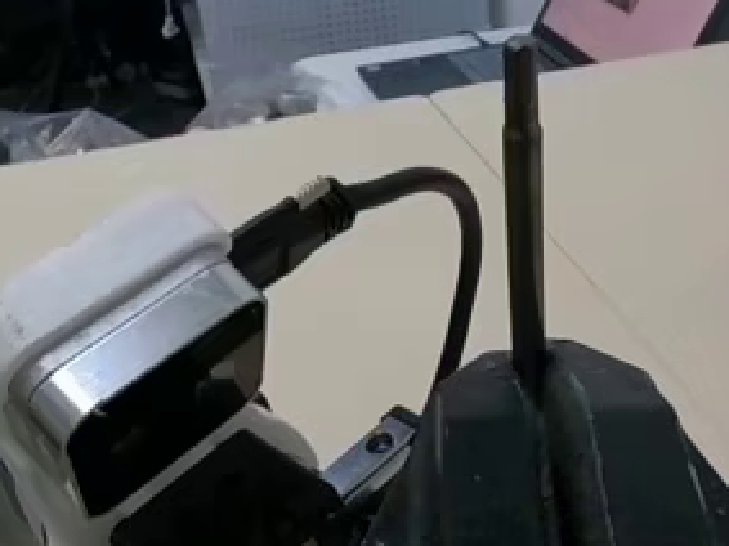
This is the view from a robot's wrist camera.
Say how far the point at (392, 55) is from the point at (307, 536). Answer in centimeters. 121.9 centimeters
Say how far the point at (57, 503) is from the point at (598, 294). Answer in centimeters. 40.0 centimeters
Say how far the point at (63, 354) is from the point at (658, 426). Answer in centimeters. 11.7 centimeters
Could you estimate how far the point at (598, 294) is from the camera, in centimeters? 54.9 centimeters
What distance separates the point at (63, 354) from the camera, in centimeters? 16.8 centimeters
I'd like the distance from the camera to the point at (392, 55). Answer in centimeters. 137.8 centimeters
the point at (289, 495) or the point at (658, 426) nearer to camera the point at (658, 426)
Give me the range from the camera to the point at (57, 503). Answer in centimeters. 19.6 centimeters
